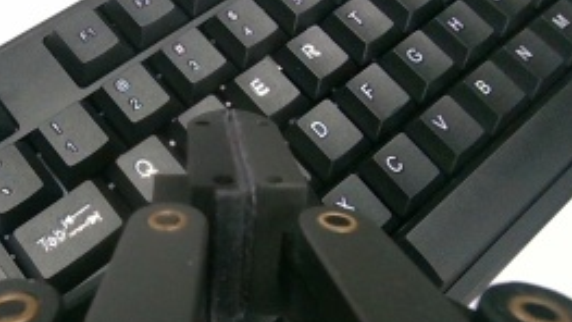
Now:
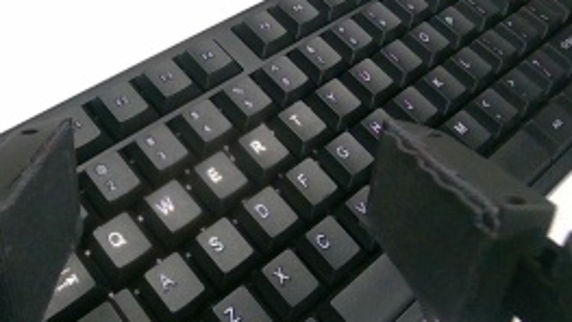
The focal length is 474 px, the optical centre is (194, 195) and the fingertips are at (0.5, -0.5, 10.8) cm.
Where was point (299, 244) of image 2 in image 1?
[361, 168]
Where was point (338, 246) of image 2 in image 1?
[413, 169]
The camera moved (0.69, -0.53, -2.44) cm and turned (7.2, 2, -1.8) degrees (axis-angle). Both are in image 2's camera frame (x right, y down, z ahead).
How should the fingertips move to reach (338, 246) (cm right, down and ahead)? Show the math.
Same point in image 1: (413, 169)
Lens distortion: small
Without the rotation = (413, 169) rotated by (-7.2, -2, 1.8) degrees = (393, 235)
Disparity in x = 393 − 338 = 55 px
Pixels from centre = 393 − 194 = 199 px
Depth = (focal length × move right − pixels from centre × move ahead) ÷ disparity = (474 × 0.69 − 199 × (-2.44)) ÷ 55 = (327.06 − (-485.56)) ÷ 55 = 812.62 ÷ 55 = 14.8 cm
Right of the camera = (x − centre x) × depth ÷ focal length = (338 − 194) × 14.8 ÷ 474 = 4.5 cm
Down from the camera = (y − centre y) × depth ÷ focal length = (246 − 195) × 14.8 ÷ 474 = 1.6 cm
Offset = (right, down, depth) − fingertips = (4.5, 1.6, 14.8) − (0.5, -0.5, 10.8) = (4.0, 2.1, 4.0) cm
Between the fingers? no
